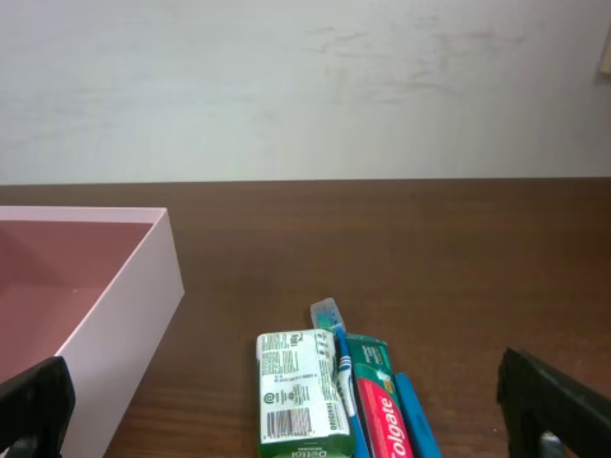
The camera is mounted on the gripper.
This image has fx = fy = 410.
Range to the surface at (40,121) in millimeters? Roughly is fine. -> 599 millimeters.
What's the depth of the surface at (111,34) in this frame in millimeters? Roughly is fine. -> 535 millimeters.
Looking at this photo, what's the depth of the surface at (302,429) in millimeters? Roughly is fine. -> 237 millimeters.
